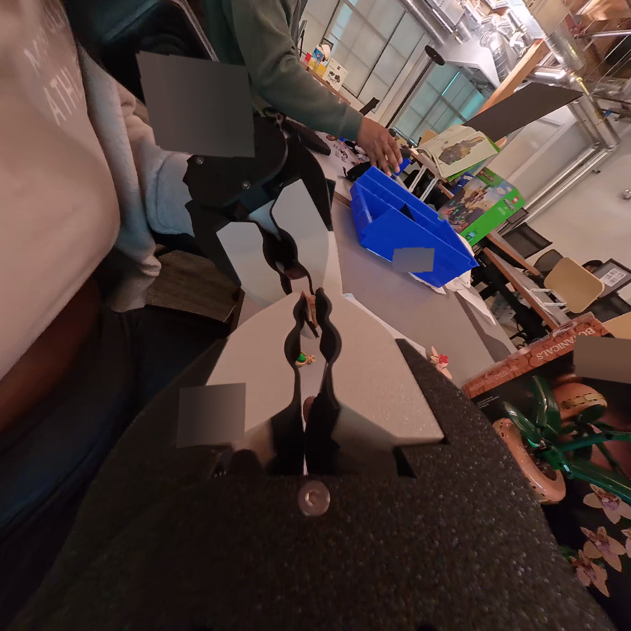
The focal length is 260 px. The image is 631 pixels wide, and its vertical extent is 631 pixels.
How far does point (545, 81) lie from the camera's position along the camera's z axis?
387.8 centimetres

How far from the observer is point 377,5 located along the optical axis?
16.232 feet

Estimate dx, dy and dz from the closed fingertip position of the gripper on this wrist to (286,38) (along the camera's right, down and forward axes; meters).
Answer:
(-0.059, -0.567, 0.408)

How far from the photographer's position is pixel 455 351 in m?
0.509

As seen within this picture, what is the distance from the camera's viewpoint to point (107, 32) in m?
0.098

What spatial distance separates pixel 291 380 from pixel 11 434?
21.5 cm

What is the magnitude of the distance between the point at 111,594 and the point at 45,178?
0.189 m

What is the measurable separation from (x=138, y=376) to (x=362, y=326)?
1.016ft

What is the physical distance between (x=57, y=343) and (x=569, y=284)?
2.396 meters

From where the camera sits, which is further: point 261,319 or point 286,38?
point 286,38

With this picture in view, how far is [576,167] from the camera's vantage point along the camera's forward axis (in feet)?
14.656

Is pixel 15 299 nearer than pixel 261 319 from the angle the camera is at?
No

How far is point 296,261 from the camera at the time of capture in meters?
0.158

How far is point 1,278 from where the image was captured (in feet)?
0.394

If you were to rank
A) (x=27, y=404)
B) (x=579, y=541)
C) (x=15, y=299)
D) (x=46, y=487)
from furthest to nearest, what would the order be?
(x=579, y=541) → (x=46, y=487) → (x=27, y=404) → (x=15, y=299)

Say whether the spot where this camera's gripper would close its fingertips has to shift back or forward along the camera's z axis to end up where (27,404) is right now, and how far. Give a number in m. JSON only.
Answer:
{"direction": "forward", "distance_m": 0.029}

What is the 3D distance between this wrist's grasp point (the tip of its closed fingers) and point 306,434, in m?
0.118

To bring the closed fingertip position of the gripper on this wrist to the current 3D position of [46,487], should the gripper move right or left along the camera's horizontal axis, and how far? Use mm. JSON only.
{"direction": "left", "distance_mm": 197}

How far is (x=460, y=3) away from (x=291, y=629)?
23.616 ft

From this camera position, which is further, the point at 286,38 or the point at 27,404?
the point at 286,38

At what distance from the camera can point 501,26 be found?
4051 mm

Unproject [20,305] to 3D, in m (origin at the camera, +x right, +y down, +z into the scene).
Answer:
(-0.146, -0.005, 0.131)

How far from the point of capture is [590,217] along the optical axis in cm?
418.7

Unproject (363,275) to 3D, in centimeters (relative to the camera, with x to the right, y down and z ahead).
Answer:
(9.1, -7.5, 49.7)

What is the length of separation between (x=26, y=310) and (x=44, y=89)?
4.65 inches

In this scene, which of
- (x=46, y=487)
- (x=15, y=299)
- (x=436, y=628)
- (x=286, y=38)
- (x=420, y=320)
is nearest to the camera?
(x=436, y=628)

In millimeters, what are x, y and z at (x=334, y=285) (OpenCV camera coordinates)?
(11, -18, 155)
